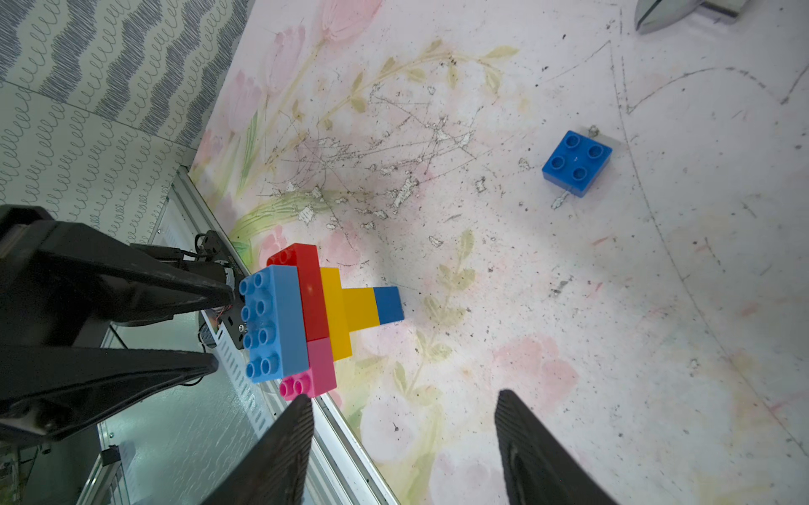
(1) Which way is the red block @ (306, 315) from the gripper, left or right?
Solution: left
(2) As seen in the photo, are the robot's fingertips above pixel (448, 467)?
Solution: yes
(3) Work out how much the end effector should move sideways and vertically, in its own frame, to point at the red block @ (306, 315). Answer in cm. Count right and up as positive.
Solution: -6.1, -2.8
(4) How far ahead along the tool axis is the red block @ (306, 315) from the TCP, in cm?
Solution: 7.9
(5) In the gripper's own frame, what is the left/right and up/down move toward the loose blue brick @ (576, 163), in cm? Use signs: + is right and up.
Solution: 12.2, 4.8
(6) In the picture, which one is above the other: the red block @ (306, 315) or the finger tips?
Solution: the red block @ (306, 315)
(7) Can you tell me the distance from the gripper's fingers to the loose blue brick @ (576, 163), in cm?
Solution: 19.3
